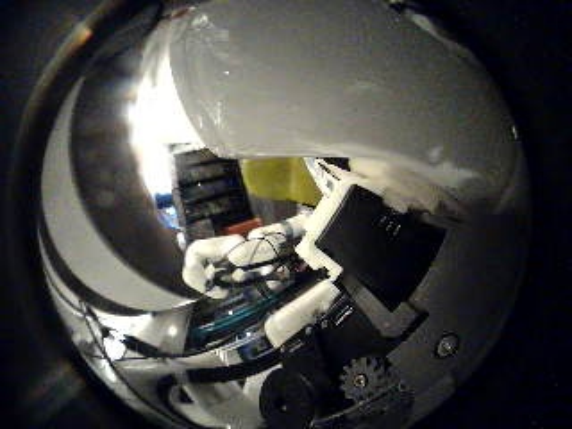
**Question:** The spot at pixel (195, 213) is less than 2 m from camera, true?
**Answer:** no

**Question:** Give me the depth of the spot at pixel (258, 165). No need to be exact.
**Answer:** approximately 1.0 m

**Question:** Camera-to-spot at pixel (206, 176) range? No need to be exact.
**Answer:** approximately 3.3 m

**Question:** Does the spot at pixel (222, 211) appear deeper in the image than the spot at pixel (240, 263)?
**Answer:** yes

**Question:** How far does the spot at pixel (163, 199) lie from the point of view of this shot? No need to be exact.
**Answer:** approximately 2.8 m

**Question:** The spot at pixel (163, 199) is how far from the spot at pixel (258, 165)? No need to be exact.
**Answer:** approximately 3.5 m

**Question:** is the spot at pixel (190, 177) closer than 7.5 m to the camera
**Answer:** yes

